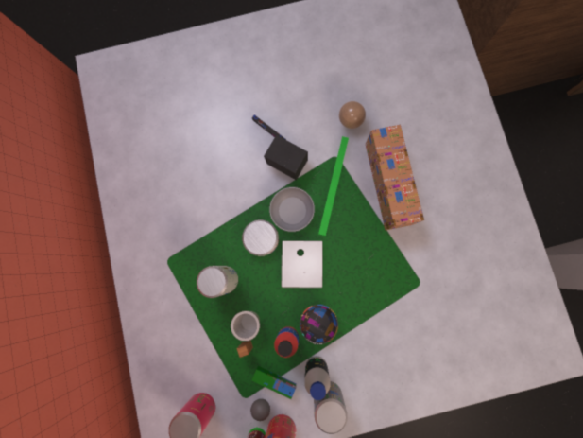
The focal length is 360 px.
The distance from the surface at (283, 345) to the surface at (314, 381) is 3.6 inches.
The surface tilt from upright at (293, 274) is 90 degrees.
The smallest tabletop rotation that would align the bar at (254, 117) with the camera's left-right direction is 39 degrees.
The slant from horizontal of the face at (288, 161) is 0 degrees.
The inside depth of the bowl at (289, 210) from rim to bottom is 1.0 inches.
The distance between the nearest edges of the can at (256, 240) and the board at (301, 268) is 0.4 inches.
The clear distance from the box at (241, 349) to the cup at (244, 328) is 0.4 inches.
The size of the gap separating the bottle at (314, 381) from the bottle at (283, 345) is 1.7 inches.
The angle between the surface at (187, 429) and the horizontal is 0 degrees.
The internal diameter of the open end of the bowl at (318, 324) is 3.3 inches.
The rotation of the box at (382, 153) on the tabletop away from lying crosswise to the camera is 79 degrees.
